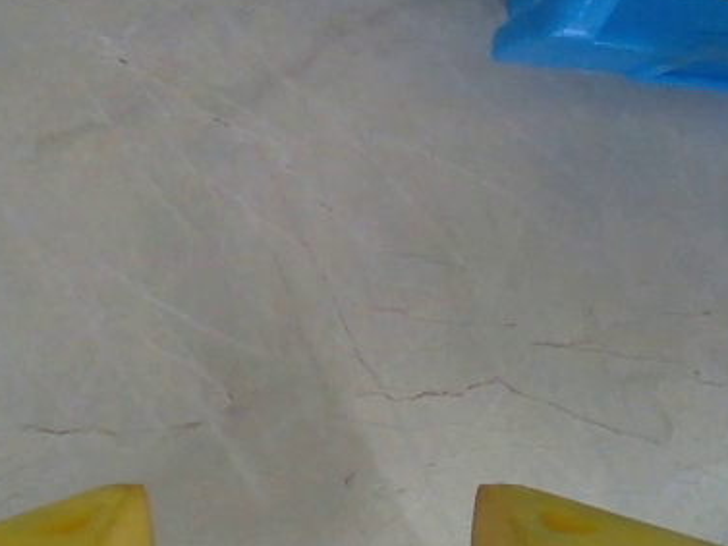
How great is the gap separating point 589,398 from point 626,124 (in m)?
0.087

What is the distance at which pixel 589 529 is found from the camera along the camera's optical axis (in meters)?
0.080

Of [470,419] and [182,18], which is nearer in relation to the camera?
[182,18]

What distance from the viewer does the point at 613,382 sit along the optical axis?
249 millimetres

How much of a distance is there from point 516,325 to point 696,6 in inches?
4.05

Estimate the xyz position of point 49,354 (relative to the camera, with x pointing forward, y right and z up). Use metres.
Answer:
(0.209, -0.089, -0.023)

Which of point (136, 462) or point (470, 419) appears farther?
point (470, 419)

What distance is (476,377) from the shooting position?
0.782 ft

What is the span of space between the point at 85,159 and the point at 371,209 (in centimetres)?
8.4

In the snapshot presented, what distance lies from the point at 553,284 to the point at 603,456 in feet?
0.191

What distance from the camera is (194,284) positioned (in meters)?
0.216

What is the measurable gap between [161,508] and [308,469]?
0.044 meters

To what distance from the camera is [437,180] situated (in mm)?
231

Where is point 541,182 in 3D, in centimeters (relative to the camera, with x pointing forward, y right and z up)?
(23.9, 5.5, 2.8)

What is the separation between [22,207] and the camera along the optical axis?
20.4 cm

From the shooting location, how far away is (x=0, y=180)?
20.2cm

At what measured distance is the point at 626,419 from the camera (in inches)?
9.89

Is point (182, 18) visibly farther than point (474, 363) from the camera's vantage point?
No

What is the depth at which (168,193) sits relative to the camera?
213 millimetres

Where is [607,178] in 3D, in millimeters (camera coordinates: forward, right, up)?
(244, 76, 30)

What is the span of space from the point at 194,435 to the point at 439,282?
3.38 inches
